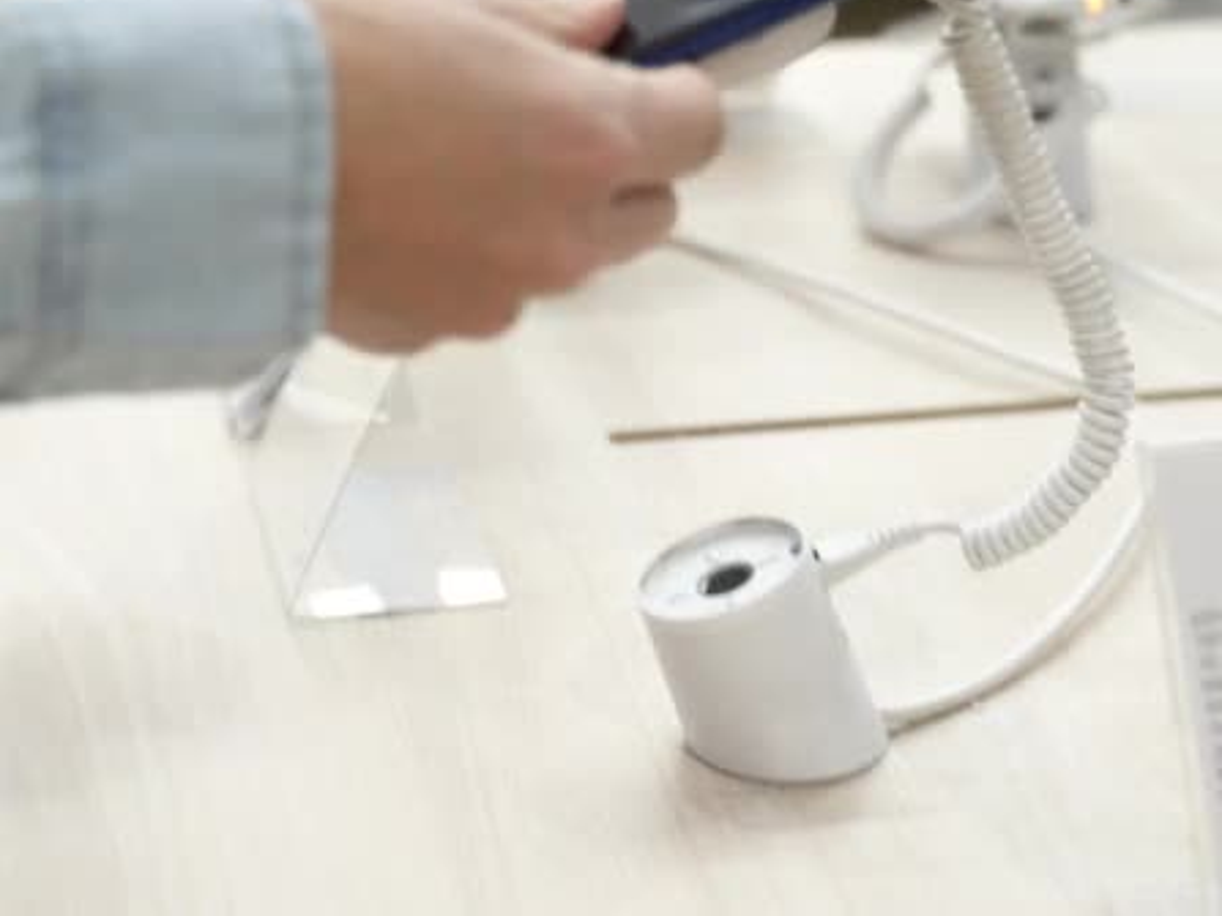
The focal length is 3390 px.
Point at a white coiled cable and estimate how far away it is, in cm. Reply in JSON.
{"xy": [1067, 285], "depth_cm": 94.3}
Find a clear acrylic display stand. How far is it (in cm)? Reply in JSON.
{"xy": [356, 490], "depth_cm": 112.0}
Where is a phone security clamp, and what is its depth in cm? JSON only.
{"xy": [758, 657], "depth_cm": 92.8}
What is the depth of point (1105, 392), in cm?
94.1
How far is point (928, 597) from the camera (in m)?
1.04
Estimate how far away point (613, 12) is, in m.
0.84
